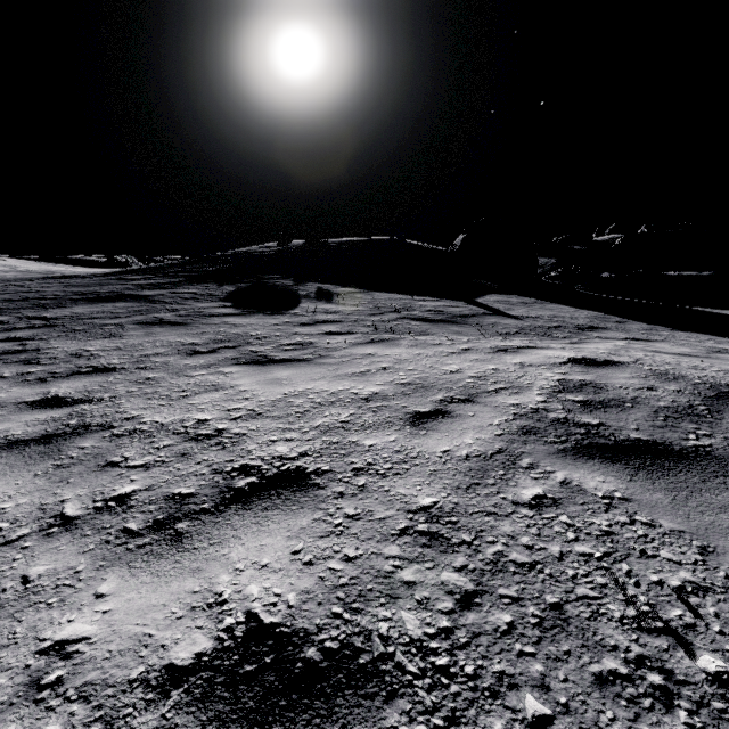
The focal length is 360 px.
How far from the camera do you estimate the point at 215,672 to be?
1.15m

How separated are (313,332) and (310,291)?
505 centimetres

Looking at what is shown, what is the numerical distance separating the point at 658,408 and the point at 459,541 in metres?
2.35

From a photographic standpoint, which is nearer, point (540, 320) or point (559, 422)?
point (559, 422)

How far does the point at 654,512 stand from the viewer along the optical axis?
1.81m

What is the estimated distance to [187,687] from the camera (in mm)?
1113

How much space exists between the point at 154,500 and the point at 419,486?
58.8 inches

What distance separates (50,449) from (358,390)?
2508 millimetres

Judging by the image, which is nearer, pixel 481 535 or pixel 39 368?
pixel 481 535

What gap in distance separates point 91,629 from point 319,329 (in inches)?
234

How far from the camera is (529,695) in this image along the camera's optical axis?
109cm

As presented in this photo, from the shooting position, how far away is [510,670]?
115 centimetres

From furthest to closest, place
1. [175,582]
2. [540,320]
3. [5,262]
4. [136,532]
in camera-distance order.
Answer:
[5,262]
[540,320]
[136,532]
[175,582]

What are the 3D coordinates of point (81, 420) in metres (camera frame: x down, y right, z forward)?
(0.52, -2.59, 3.33)

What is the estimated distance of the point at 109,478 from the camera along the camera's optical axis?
2311 millimetres

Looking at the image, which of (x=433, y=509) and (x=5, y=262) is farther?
(x=5, y=262)

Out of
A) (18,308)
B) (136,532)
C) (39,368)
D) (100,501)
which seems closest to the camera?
(136,532)

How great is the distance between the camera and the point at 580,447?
93.7 inches

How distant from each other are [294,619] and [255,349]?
15.9 feet

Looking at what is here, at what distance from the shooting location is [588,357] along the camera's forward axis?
4.17 metres

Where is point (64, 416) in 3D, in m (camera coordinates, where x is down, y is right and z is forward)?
(0.50, -2.87, 3.49)

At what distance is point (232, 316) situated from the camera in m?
8.29

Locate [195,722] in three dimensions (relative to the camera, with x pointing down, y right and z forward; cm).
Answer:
(101, -48, 103)
